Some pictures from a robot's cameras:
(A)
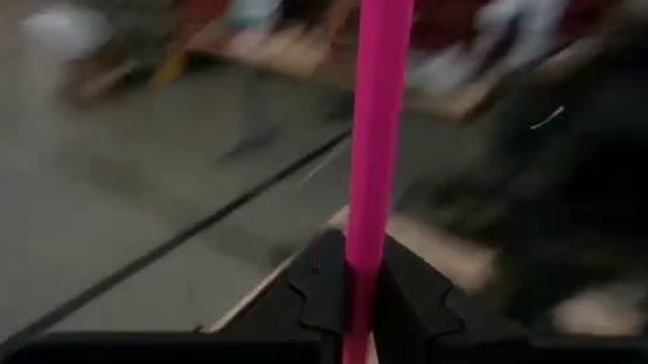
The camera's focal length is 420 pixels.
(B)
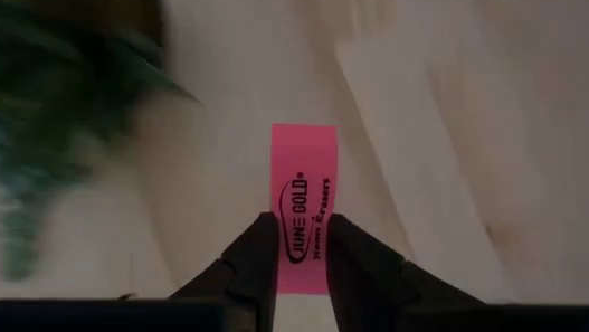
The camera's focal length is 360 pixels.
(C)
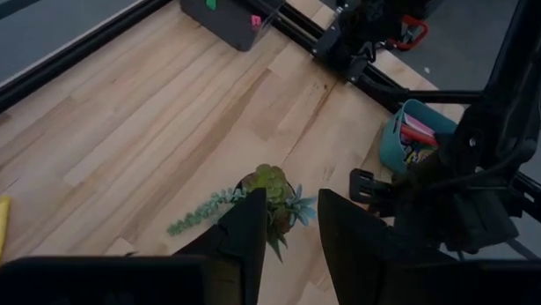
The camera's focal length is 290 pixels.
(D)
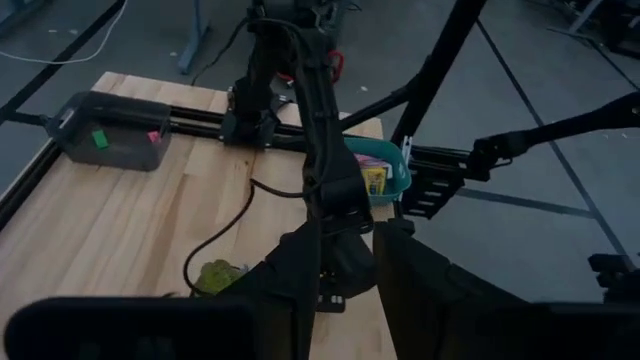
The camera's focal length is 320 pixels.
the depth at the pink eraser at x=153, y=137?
I'd estimate 0.73 m.
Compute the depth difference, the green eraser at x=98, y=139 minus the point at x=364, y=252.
0.29 m behind.
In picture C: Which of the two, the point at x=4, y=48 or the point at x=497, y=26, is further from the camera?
The farther one is the point at x=497, y=26.
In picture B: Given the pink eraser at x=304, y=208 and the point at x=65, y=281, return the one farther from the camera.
That's the point at x=65, y=281.
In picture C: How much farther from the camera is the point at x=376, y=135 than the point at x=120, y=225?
About 0.23 m further away.
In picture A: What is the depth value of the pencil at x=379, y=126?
Maybe 0.07 m.
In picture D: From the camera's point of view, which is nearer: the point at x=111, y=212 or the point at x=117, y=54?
That would be the point at x=111, y=212.
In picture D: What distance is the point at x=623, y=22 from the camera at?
I'd say 4.16 m.
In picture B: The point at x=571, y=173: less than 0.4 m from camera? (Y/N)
Y
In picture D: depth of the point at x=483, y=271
About 1.71 m.
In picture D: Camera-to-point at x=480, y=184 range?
Maybe 2.15 m.
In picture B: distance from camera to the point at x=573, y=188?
Maybe 0.23 m.
